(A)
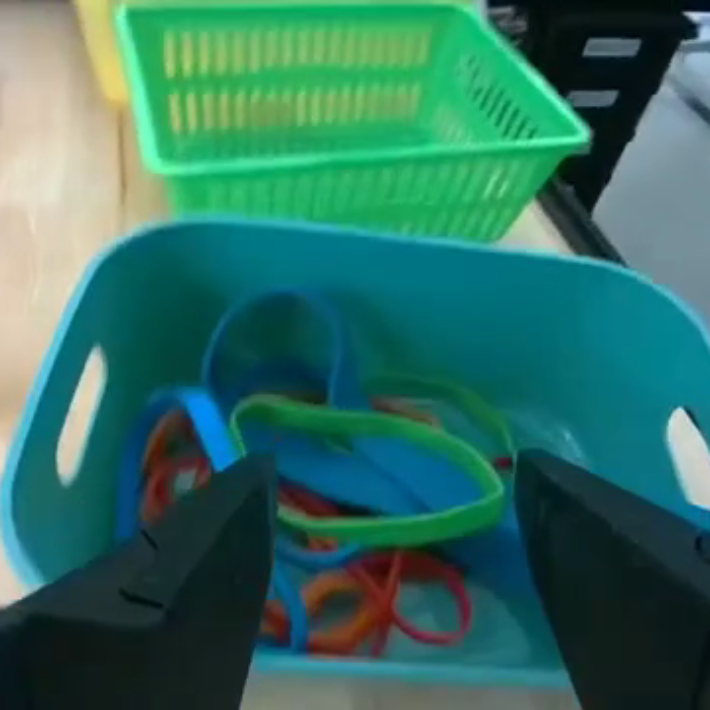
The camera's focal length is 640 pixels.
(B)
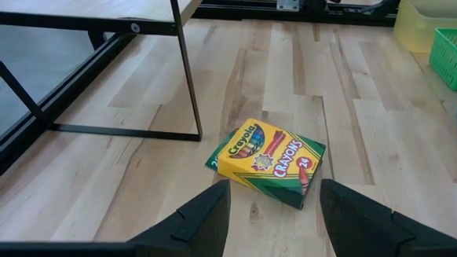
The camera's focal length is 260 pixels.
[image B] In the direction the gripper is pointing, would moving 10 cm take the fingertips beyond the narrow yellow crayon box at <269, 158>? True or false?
False.

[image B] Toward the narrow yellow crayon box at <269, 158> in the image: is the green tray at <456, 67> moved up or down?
Down.

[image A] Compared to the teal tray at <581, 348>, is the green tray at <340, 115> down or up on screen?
Up.

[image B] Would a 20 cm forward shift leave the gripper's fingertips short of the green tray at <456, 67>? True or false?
True.

